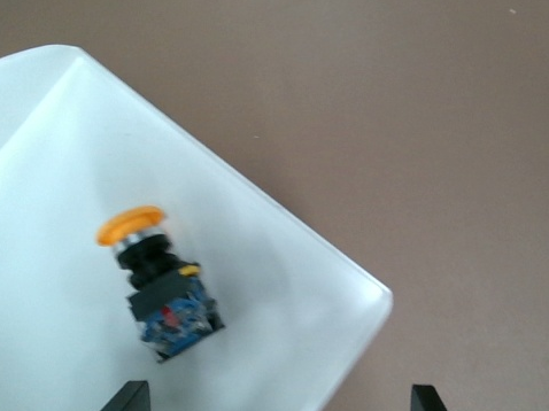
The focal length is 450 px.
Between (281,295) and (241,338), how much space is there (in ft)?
0.112

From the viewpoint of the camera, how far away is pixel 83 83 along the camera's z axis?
308 millimetres

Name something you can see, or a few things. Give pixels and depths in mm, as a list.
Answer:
- button [160,284]: 241 mm
- drawer [323,266]: 254 mm

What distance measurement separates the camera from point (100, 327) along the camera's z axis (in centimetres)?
27.4

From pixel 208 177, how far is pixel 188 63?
0.993ft

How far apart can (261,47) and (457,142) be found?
0.244m

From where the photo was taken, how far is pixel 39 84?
0.303 meters

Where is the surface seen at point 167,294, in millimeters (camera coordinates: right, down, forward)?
(-56, 47, 239)

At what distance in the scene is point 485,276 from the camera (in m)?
0.417

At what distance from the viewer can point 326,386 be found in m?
0.235

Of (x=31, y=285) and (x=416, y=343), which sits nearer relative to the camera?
(x=31, y=285)

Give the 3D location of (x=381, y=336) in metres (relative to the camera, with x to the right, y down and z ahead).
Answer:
(0.107, 0.131, 0.428)

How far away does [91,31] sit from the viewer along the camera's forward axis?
0.575m

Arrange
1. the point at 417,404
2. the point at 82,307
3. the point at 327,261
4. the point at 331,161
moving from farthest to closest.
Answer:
1. the point at 331,161
2. the point at 82,307
3. the point at 327,261
4. the point at 417,404

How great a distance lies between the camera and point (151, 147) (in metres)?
0.290

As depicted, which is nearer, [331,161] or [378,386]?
[378,386]

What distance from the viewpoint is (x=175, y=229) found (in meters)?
0.276

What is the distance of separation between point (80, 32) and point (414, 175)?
0.439 metres
